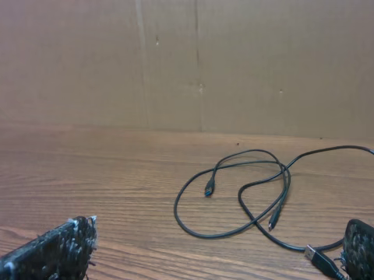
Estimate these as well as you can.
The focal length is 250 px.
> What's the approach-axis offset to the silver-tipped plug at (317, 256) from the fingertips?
Around 13.8 cm to go.
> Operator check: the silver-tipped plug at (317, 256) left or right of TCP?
The silver-tipped plug at (317, 256)? right.
